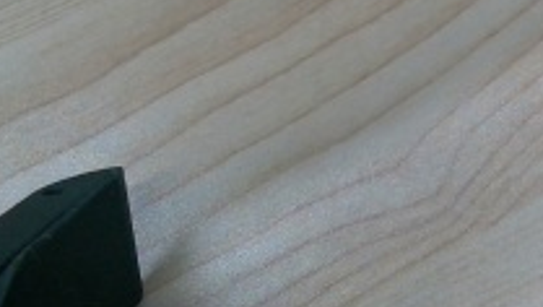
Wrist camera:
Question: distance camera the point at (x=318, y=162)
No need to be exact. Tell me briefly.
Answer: Roughly 13 centimetres.

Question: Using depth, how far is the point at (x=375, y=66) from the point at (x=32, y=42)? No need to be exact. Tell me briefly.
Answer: It's about 9 centimetres.

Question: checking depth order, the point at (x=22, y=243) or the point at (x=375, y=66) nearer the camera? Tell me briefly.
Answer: The point at (x=22, y=243), I think.

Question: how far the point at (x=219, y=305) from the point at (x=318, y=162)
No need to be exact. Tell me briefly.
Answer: Somewhere around 4 centimetres.

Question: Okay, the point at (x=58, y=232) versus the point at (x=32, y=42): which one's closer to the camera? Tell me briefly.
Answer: The point at (x=58, y=232) is closer to the camera.

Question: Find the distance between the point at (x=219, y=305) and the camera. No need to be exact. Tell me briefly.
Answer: I'd estimate 12 centimetres.

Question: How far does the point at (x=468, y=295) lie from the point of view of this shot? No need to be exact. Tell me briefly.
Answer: Its depth is about 11 centimetres.

